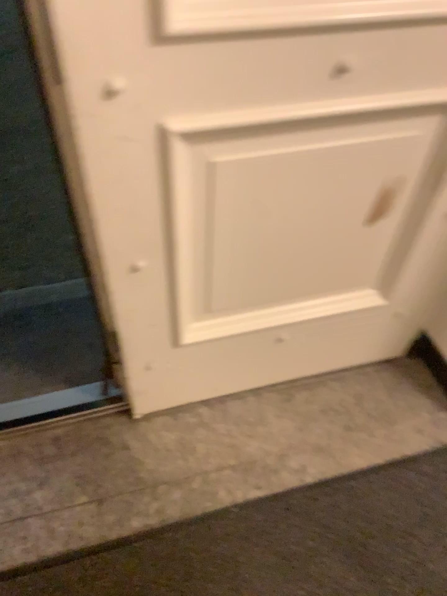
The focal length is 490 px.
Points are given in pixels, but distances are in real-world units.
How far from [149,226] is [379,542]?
37.5 inches

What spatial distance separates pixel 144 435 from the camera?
1367mm

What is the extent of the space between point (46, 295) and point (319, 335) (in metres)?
0.97

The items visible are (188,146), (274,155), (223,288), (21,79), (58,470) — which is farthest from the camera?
(21,79)

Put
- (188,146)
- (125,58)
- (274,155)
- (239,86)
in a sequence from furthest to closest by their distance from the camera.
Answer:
(274,155) > (188,146) > (239,86) > (125,58)

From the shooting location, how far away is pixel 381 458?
53.0 inches

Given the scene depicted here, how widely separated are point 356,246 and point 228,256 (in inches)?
12.5

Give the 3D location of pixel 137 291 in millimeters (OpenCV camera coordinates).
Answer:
(-178, -2, 1017)

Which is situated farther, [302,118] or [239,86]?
[302,118]

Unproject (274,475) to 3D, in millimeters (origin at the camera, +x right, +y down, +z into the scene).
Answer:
(140, 491, 1308)

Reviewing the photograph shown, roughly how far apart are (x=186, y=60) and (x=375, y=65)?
1.02 feet

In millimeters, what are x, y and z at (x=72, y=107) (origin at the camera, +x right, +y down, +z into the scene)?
(-216, -265, 700)

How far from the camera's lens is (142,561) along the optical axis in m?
1.15

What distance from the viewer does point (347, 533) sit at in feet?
3.97

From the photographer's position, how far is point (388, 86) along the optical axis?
82 cm

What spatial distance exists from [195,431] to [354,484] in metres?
0.45

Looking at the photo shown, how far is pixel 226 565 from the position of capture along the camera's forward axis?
1146 millimetres

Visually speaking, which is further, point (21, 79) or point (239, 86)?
point (21, 79)

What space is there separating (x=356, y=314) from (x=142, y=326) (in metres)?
0.59

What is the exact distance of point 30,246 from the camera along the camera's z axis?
206 cm

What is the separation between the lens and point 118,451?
52.4 inches

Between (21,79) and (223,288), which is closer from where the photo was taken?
(223,288)

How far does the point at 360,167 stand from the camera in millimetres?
954
